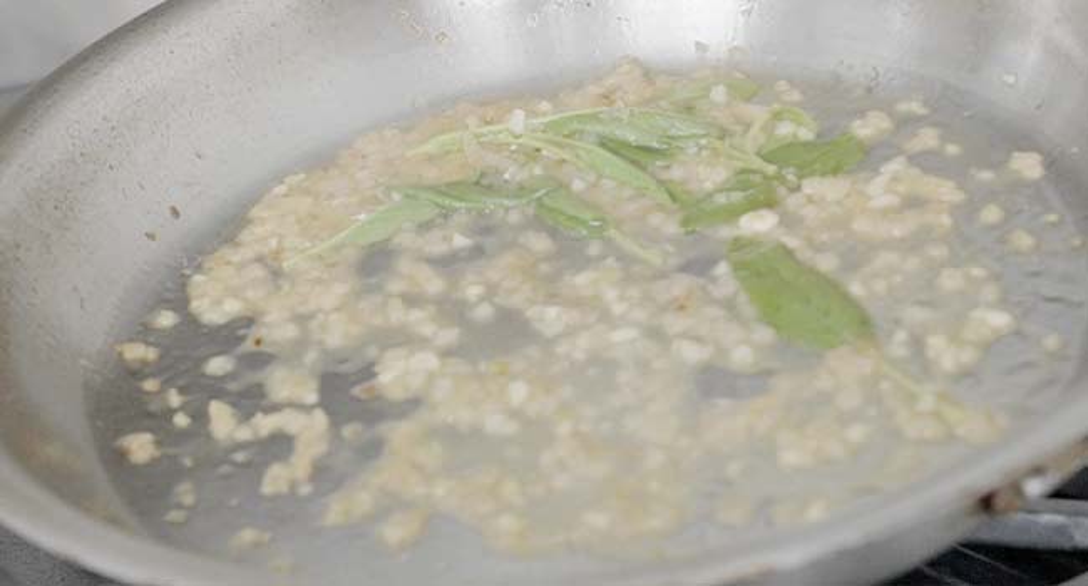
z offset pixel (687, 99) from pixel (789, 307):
9.3 cm.
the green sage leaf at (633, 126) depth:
68.6 cm.
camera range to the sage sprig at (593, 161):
67.7 cm.
